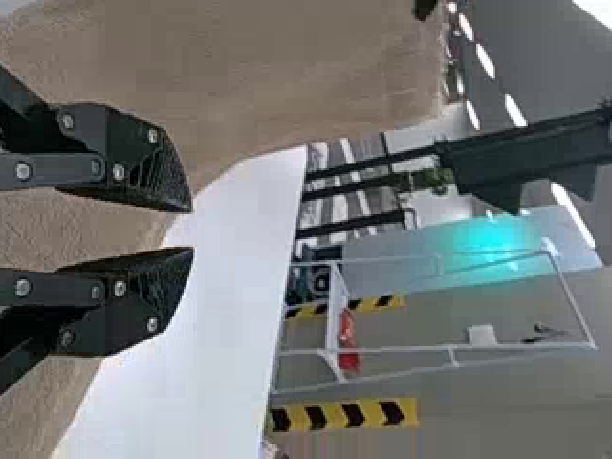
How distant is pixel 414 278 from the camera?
7.874 ft

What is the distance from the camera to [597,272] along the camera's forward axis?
2.034 meters

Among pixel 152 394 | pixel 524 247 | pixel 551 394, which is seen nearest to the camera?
pixel 152 394

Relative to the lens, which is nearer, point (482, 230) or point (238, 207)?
point (238, 207)

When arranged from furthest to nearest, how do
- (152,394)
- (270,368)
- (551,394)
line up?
(551,394)
(270,368)
(152,394)

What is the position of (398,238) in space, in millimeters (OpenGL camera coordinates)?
(607, -56, -2676)

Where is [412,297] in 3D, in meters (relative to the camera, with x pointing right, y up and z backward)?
(0.606, -0.386, -2.329)

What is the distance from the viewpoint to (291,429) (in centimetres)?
207.6

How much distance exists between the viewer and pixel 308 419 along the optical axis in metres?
2.055

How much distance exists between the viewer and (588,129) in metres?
1.753

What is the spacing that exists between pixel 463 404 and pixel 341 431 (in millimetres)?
626

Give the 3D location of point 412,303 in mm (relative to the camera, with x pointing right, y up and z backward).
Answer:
(599, -414, -2302)

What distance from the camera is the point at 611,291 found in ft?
6.349

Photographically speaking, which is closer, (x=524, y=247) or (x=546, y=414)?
(x=546, y=414)

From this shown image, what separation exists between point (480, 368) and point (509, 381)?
13.4cm

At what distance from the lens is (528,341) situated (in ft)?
6.241

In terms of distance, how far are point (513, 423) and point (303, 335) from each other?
1.150 metres

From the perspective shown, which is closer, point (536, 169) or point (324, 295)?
point (536, 169)

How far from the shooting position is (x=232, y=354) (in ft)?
1.418

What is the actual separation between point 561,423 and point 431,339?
2.247 ft

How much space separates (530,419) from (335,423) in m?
0.903

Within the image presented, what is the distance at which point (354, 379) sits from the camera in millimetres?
2008

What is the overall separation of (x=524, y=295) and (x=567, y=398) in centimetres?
55.2
